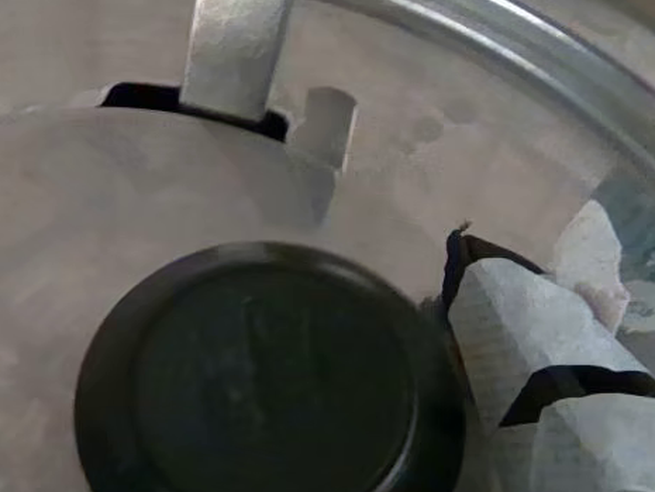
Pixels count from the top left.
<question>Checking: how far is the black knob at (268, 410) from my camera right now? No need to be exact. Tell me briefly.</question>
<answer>4 inches.</answer>
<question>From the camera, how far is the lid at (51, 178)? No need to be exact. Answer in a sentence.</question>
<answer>I'd say 6 inches.</answer>
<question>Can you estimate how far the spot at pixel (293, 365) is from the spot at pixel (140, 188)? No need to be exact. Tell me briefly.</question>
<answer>About 2 inches, straight-line.</answer>
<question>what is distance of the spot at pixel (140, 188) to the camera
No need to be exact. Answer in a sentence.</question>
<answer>That's 6 inches.</answer>
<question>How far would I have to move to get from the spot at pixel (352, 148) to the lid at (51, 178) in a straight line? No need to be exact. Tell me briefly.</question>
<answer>Best guess: 2 inches.</answer>
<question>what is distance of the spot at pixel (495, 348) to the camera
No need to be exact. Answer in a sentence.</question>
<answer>I'd estimate 5 inches.</answer>
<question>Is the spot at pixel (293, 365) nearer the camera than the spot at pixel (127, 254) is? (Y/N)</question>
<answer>Y.</answer>
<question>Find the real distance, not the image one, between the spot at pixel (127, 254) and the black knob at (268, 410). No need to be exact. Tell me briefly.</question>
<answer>Best guess: 2 inches.</answer>
